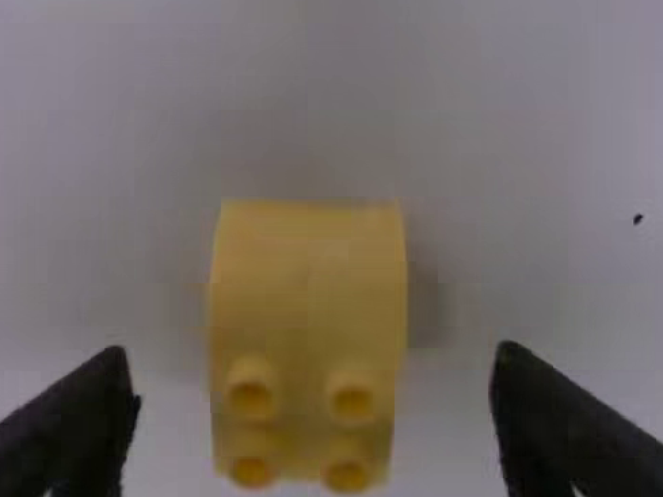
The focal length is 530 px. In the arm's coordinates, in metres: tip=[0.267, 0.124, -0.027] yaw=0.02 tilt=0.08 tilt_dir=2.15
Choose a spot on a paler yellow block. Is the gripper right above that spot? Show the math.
Paler yellow block: at (309, 276)
Spot straight below the gripper: (313, 375)
Offset right in the picture ~ -0.001 m
Offset up in the picture ~ 0.022 m
Picture right, in the arm's axes = (cos(yaw), sin(yaw)) = (cos(0.02), sin(0.02)) = (1.000, 0.020)
Picture up, in the arm's axes = (-sin(yaw), cos(yaw)) = (-0.020, 1.000)
Move = offset right * picture right + offset up * picture up = -0.001 * (1.000, 0.020) + 0.022 * (-0.020, 1.000) = (-0.001, 0.022) m
Goal = tip + move = (0.267, 0.124) + (-0.001, 0.022) = (0.266, 0.146) m
Length of the move = sqrt((-0.001)**2 + 0.022**2) = 0.022 m
Lined up (within 0.02 m)? 0.022 >= 0.02, so no
